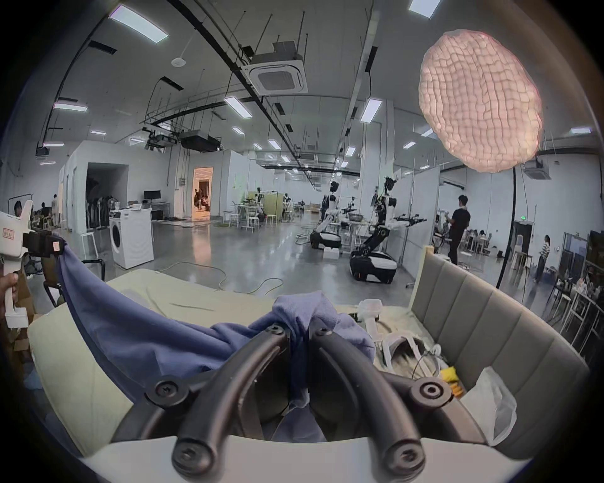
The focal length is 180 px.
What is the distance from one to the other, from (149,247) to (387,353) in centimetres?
311.2

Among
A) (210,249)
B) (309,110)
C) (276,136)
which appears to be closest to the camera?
(210,249)

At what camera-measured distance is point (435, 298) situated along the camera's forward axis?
2.211 ft

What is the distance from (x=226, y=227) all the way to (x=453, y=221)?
6.15 meters

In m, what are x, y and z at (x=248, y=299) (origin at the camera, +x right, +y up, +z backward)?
(-0.301, -0.320, -0.929)

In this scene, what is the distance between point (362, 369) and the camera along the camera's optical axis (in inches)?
2.20

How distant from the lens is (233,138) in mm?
6319

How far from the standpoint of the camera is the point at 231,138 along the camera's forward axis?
627.4cm

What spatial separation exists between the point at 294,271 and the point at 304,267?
0.25m

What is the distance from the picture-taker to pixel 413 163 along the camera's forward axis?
553.8 cm

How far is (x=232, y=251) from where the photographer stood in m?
3.31

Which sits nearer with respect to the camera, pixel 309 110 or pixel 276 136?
pixel 309 110

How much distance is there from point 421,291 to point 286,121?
7404 mm

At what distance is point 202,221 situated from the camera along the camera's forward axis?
602.6cm

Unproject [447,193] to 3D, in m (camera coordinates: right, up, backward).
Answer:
(6.000, 2.017, -5.641)

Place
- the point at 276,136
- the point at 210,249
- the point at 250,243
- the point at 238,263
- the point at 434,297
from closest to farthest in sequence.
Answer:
the point at 434,297
the point at 238,263
the point at 210,249
the point at 250,243
the point at 276,136

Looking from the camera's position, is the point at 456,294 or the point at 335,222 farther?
the point at 335,222

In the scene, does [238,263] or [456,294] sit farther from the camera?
[238,263]

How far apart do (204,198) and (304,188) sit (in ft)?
13.78

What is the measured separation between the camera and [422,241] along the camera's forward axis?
233.5 centimetres

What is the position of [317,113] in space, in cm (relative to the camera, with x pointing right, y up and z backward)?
(56.4, 467.8, -541.0)

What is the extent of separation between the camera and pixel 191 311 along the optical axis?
0.73 m

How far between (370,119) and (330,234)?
10.553ft
